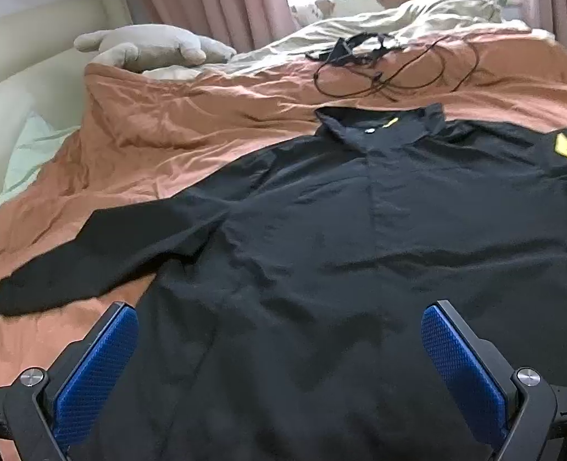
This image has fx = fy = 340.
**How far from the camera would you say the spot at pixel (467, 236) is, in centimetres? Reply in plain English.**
Relative to the camera, the spot at pixel (467, 236) sits at a depth of 31.8 centimetres.

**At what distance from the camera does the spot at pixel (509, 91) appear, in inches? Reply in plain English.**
Seen from the camera, the spot at pixel (509, 91) lies at a depth of 21.8 inches.

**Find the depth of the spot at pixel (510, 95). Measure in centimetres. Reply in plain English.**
In camera coordinates, the spot at pixel (510, 95) has a depth of 54.8 centimetres.

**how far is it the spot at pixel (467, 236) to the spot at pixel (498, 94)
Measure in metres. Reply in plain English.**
The distance separating the spot at pixel (467, 236) and the spot at pixel (498, 94) is roughly 0.454 metres.

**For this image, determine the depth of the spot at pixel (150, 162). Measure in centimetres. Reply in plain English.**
The spot at pixel (150, 162) is at a depth of 75.5 centimetres.

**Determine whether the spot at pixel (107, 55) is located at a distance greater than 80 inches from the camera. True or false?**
False

